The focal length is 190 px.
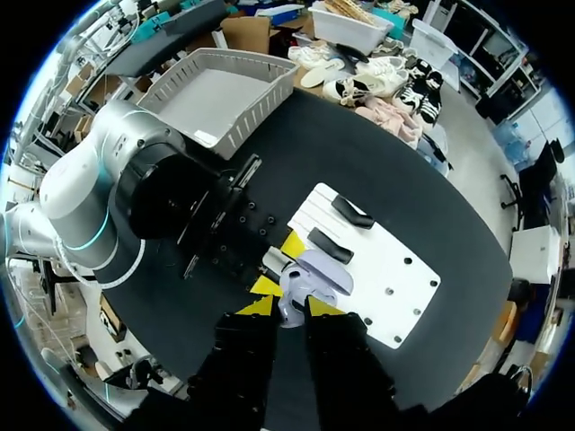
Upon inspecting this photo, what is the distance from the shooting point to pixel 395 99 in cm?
56.9

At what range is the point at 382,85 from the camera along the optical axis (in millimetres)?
537

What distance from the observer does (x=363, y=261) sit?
0.922ft

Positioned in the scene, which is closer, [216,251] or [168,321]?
[216,251]

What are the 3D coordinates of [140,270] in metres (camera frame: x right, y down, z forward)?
(-0.322, 0.097, 0.302)

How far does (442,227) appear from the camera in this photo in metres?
0.290

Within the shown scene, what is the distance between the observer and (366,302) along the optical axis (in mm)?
271

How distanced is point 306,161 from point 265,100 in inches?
5.44

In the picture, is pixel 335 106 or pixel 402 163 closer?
pixel 402 163

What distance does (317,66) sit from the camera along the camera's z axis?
59.6 cm

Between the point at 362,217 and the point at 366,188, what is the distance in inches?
2.85

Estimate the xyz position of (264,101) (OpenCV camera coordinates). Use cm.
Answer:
(-4.8, -22.2, 28.3)

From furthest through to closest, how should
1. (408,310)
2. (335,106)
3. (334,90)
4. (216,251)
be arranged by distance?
(334,90), (335,106), (408,310), (216,251)

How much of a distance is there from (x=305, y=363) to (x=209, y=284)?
220 mm

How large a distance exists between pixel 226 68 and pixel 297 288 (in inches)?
21.46

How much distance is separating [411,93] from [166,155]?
89.1cm

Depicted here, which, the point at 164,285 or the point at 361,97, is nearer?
the point at 164,285

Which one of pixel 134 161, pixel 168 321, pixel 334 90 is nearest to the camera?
pixel 134 161

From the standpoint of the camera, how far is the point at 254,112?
28.4 centimetres

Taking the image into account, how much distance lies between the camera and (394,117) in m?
0.502

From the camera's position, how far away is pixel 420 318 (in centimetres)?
26.8

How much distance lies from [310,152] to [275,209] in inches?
4.82

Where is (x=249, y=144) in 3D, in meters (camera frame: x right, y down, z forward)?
(-0.079, -0.154, 0.329)
